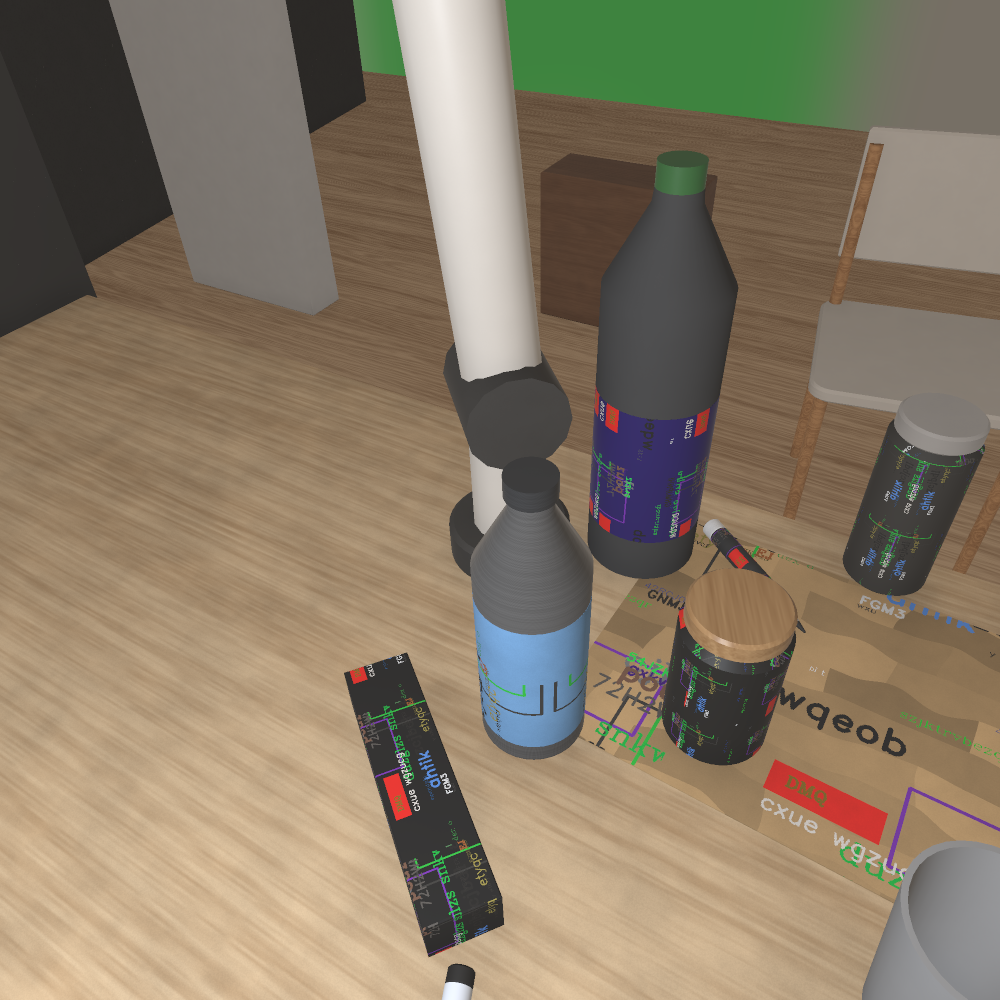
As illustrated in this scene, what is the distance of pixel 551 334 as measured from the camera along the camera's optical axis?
2.75m

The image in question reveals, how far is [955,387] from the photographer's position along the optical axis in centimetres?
161.4

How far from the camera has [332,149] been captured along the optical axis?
4.34 meters

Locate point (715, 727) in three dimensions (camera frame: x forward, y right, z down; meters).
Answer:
(0.484, 0.130, 0.138)

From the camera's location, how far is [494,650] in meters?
0.46

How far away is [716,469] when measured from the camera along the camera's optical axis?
2.17m

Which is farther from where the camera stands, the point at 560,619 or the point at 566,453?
the point at 566,453

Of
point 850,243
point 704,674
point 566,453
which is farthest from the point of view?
point 850,243

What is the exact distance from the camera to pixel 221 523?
70.9cm

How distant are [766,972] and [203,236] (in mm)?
3077

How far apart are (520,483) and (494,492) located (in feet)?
0.64

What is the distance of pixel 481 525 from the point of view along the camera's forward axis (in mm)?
632

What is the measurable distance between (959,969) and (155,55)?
9.948 feet

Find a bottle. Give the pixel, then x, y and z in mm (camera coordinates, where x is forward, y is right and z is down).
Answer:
(532, 616), at (430, 17, 63)

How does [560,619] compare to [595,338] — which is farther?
[595,338]

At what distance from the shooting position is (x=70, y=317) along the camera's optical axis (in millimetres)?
1016

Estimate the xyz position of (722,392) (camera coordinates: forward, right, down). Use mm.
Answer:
(2446, 680, -329)

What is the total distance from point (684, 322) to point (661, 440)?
0.09 meters
